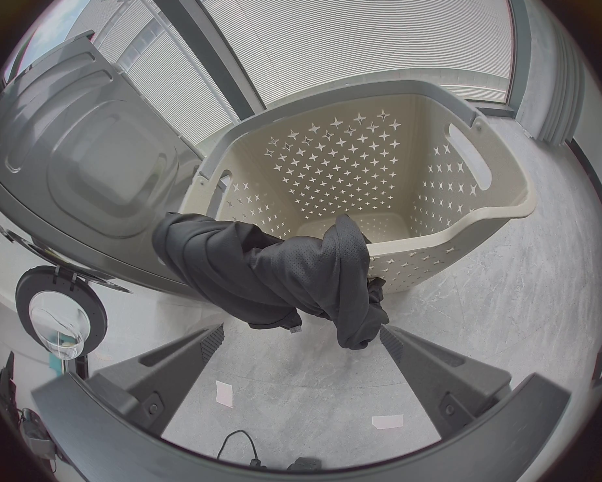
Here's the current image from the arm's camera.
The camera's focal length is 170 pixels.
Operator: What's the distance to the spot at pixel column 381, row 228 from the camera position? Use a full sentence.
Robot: In camera coordinates, the spot at pixel column 381, row 228 has a depth of 44.6 centimetres.
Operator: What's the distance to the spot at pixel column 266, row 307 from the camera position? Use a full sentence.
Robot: In camera coordinates, the spot at pixel column 266, row 307 has a depth of 20.9 centimetres.
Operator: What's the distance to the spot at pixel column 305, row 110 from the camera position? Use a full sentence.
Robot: In camera coordinates, the spot at pixel column 305, row 110 has a depth of 23.4 centimetres.
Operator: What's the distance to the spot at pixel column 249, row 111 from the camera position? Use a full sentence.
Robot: In camera coordinates, the spot at pixel column 249, row 111 has a depth of 52.2 centimetres.
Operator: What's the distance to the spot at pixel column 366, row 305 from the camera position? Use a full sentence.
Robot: In camera coordinates, the spot at pixel column 366, row 305 has a depth of 16.1 centimetres.
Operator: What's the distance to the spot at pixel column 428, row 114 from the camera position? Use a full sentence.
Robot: In camera coordinates, the spot at pixel column 428, row 114 has a depth of 18.1 centimetres.
